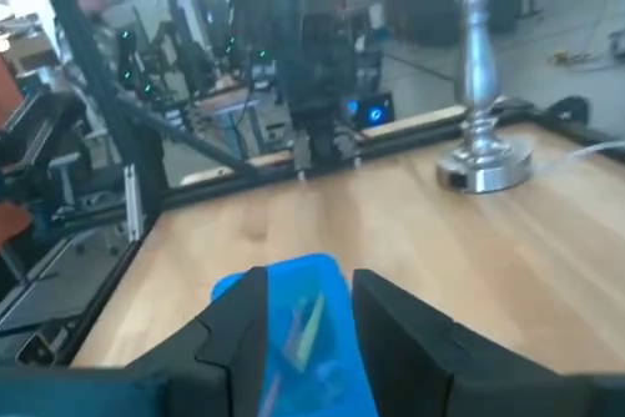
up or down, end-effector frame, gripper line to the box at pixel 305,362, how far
down by 18 cm

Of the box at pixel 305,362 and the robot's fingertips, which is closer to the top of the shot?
the robot's fingertips

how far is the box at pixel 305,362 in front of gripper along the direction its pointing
approx. 19 cm

